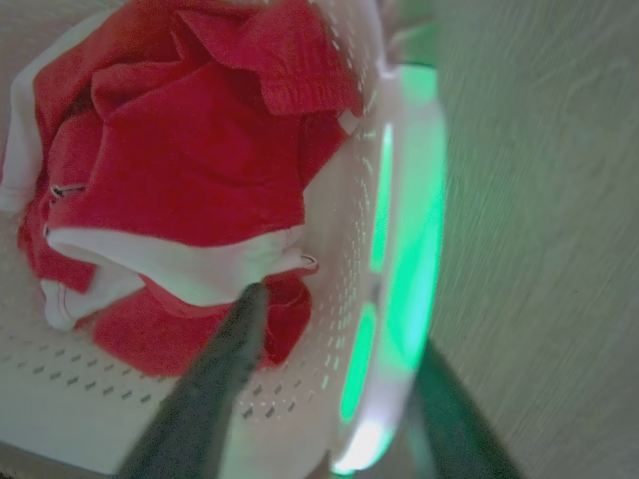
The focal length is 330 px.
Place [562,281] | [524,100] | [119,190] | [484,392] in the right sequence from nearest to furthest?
1. [119,190]
2. [524,100]
3. [562,281]
4. [484,392]

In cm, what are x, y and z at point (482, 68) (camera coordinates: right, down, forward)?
(9.3, -9.7, 18.5)

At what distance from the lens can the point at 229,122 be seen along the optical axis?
6.72 inches

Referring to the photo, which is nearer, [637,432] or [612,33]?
[612,33]

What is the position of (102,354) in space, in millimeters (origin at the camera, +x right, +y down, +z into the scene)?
(-145, 77, 215)

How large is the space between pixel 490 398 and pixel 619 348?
0.310 ft

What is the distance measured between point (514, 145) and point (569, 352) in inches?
6.00

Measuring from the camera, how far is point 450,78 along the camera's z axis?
0.190m

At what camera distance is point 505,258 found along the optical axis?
218 millimetres

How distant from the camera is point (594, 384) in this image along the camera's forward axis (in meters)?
0.232

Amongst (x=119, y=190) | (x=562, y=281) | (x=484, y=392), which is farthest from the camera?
(x=484, y=392)

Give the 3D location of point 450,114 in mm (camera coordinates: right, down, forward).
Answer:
(79, -75, 197)

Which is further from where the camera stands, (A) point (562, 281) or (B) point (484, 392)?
(B) point (484, 392)

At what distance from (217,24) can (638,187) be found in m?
0.250

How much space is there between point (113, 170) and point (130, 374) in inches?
5.31

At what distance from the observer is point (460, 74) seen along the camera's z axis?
0.618 ft

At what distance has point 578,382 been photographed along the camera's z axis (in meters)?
0.234

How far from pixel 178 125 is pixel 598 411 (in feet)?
1.127

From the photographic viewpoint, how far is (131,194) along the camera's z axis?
0.161 meters

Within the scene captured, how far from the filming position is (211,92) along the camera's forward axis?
166 millimetres

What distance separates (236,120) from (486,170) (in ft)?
0.497

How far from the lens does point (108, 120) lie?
0.161 m

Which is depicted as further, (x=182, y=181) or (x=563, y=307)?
(x=563, y=307)
